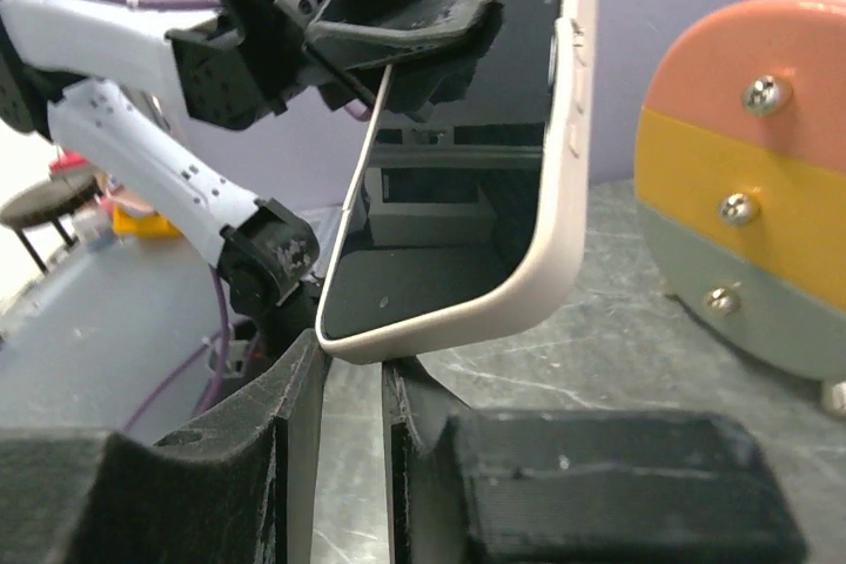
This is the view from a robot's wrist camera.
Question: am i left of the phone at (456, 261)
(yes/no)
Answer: yes

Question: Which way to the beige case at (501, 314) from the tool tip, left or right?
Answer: right

